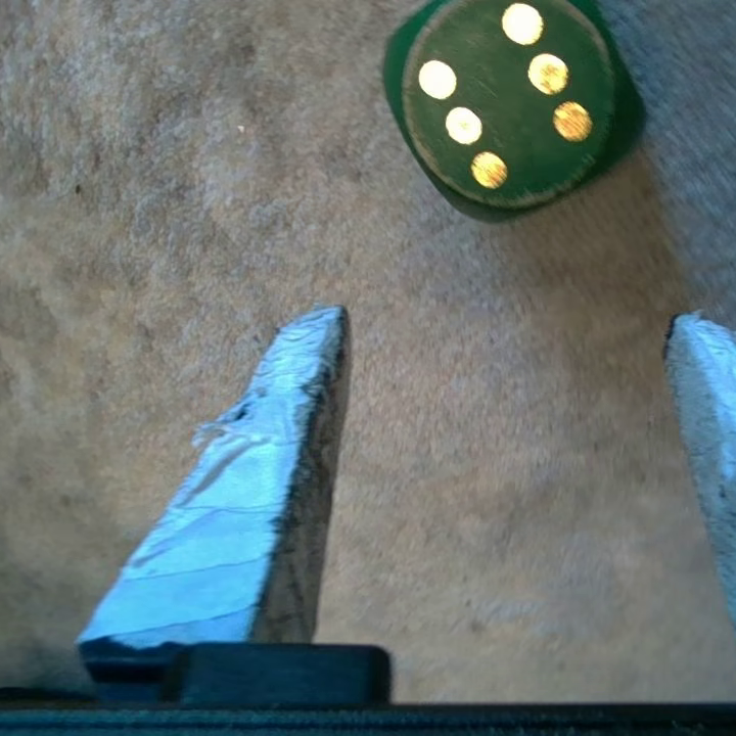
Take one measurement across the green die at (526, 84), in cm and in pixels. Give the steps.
True size ≈ 4.9 cm
Edge pixels: (405, 141), (613, 45)
Size in pixels = √((613 - 405)² + (141 - 45)²) = 229 px
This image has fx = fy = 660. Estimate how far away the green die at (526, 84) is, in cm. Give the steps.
Depth = focal length · true size / size in pixels = 660 · 4.9 / 229 = 14.1 cm
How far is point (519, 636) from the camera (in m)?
0.291
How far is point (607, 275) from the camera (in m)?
0.207
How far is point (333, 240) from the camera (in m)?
0.217
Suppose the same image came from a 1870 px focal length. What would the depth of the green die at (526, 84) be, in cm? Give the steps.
Depth = focal length · true size / size in pixels = 1870 · 4.9 / 229 = 40.0 cm
